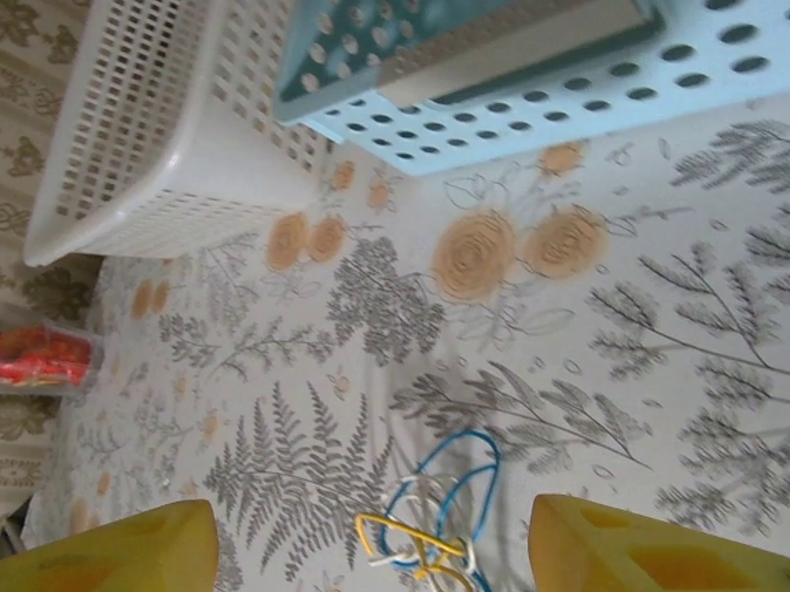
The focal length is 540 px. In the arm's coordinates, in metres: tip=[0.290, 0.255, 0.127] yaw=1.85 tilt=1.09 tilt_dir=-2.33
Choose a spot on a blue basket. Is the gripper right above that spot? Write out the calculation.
Blue basket: pixel (724, 47)
Where the gripper would land: (623, 538)
Offset right in the image ≈ 0.069 m
Offset up in the image ≈ 0.122 m
Image right, in the arm's axes = (cos(yaw), sin(yaw)) = (cos(1.85), sin(1.85)) = (-0.276, 0.961)
Image up, in the arm's axes = (-sin(yaw), cos(yaw)) = (-0.961, -0.276)
Move = offset right · image right + offset up · image up = 0.069 · (-0.276, 0.961) + 0.122 · (-0.961, -0.276) = (-0.136, 0.033) m
New position = tip + move = (0.290, 0.255) + (-0.136, 0.033) = (0.154, 0.288) m
Distance to move = √((-0.136)² + 0.033²) = 0.140 m
Lined up (within 0.02 m)? 0.140 ≥ 0.02, so no
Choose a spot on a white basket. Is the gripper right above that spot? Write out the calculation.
White basket: pixel (172, 157)
Where the gripper would land: (623, 538)
Offset right in the image ≈ -0.113 m
Offset up in the image ≈ 0.154 m
Image right, in the arm's axes = (cos(yaw), sin(yaw)) = (cos(1.85), sin(1.85)) = (-0.276, 0.961)
Image up, in the arm's axes = (-sin(yaw), cos(yaw)) = (-0.961, -0.276)
Move = offset right · image right + offset up · image up = -0.113 · (-0.276, 0.961) + 0.154 · (-0.961, -0.276) = (-0.117, -0.151) m
New position = tip + move = (0.290, 0.255) + (-0.117, -0.151) = (0.173, 0.104) m
Distance to move = √((-0.117)² + (-0.151)²) = 0.191 m
Lined up (within 0.02 m)? 0.191 ≥ 0.02, so no
